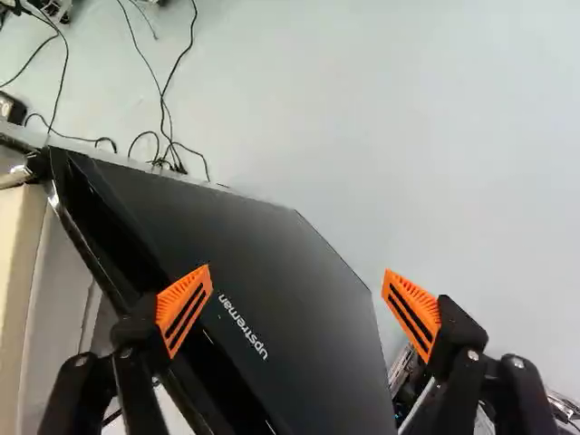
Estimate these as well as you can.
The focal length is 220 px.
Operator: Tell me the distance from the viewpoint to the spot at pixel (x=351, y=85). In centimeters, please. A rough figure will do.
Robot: The depth is 91 centimeters.
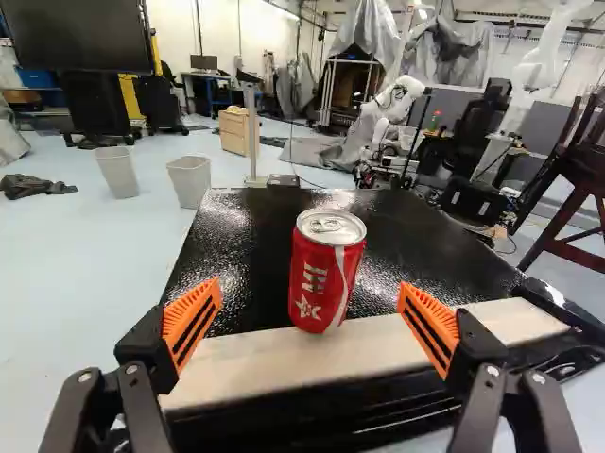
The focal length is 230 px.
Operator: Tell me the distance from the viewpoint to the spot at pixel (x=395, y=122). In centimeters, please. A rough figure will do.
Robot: The depth is 229 centimeters.
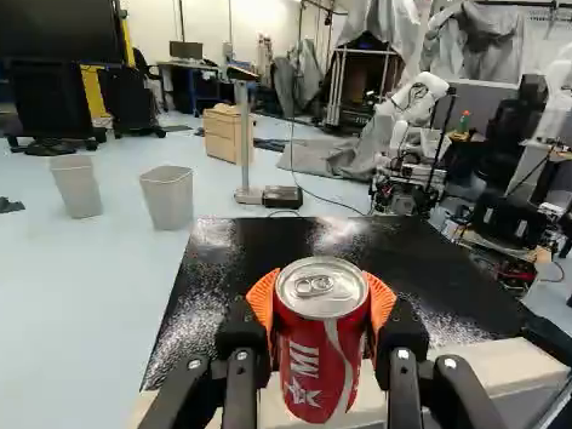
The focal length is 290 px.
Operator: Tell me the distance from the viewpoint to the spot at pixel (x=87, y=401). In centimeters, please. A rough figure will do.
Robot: The depth is 105 centimeters.
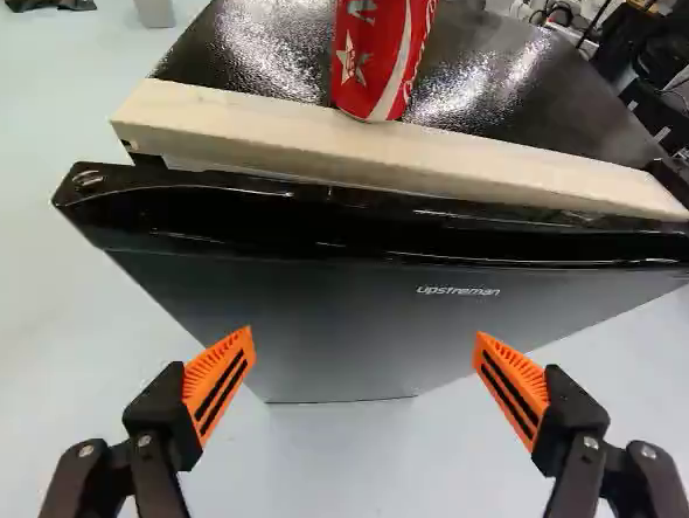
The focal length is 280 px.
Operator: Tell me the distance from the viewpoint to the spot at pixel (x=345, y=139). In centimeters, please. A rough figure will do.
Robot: The depth is 20 centimeters.
